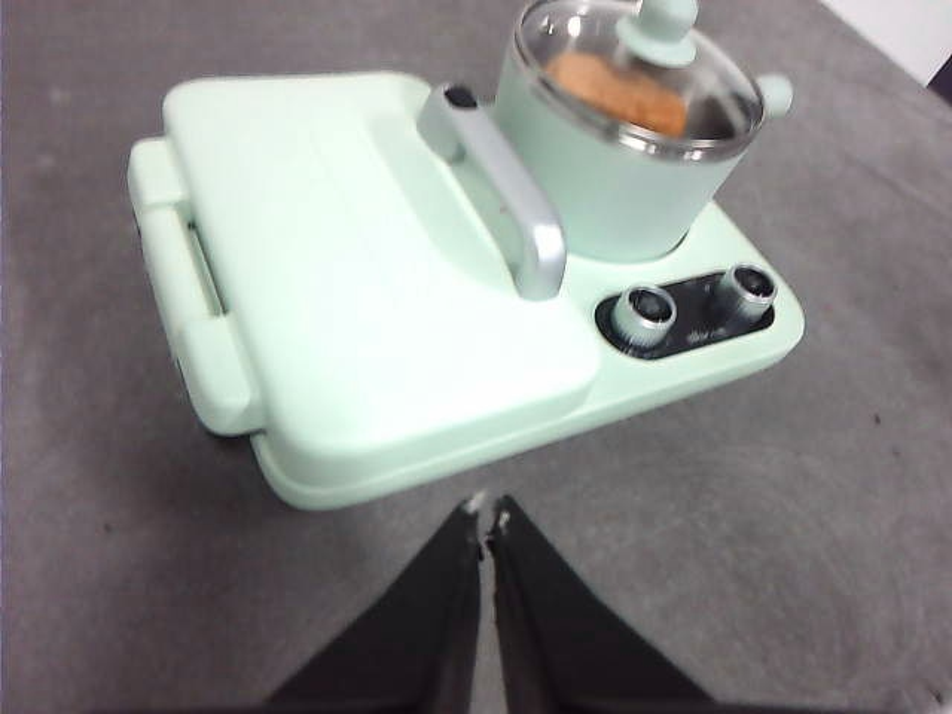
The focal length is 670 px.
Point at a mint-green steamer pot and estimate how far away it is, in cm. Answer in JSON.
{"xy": [629, 186], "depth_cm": 37.9}
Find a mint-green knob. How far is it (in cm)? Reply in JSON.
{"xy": [656, 36], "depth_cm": 37.9}
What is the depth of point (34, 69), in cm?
48.5
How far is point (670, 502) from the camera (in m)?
0.396
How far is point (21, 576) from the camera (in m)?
0.294
